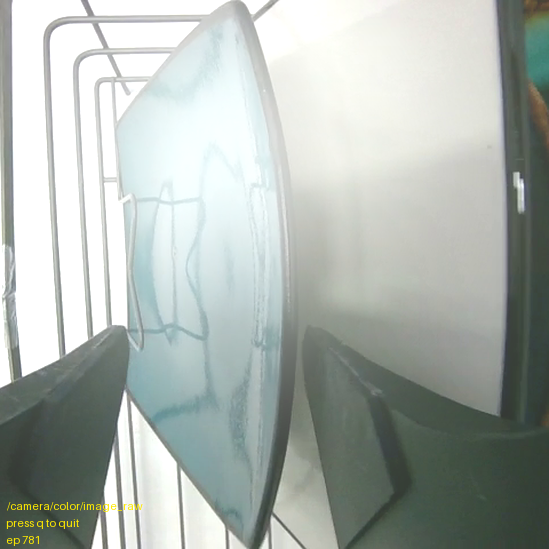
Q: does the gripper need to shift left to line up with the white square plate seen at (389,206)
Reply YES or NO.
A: NO
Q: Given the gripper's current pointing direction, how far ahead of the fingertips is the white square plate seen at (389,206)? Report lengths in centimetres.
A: Estimated 1.3 centimeters.
